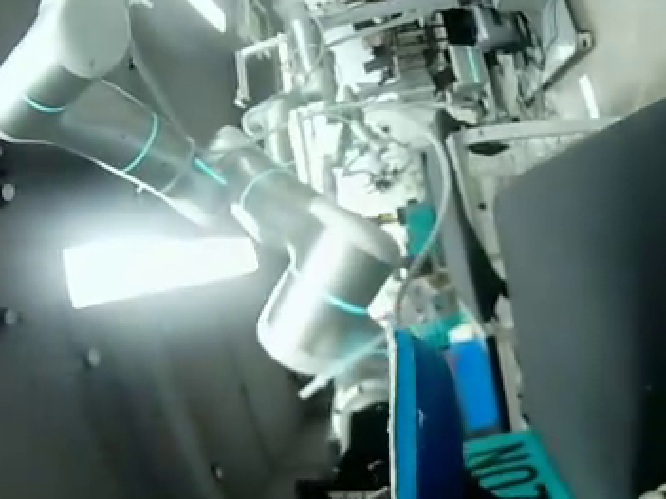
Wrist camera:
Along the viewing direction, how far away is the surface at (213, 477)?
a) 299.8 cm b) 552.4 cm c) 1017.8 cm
a) 299.8 cm

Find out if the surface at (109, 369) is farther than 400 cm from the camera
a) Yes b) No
b) No

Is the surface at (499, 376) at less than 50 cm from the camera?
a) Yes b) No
b) No

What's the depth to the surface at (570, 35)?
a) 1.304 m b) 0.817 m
a) 1.304 m

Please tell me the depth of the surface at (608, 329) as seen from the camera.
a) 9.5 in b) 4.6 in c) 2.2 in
a) 9.5 in

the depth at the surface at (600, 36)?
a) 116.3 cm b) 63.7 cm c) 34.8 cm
a) 116.3 cm

